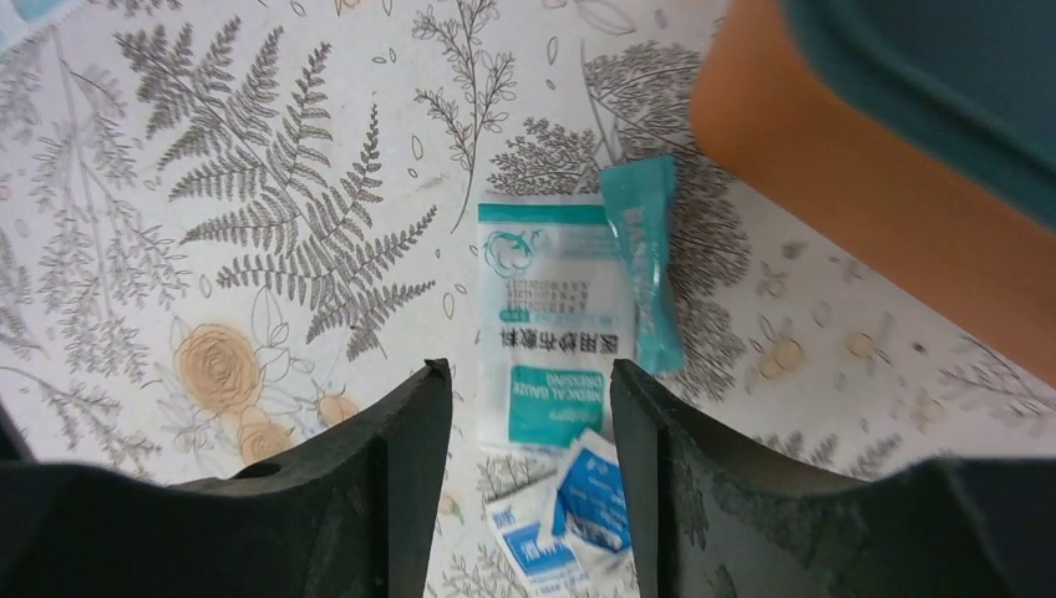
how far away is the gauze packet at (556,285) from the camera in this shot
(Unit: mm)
197 millimetres
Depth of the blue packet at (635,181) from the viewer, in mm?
179 millimetres
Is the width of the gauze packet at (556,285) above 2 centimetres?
yes
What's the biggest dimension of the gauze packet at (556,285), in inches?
3.7 inches
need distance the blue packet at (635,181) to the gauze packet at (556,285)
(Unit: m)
0.046 metres
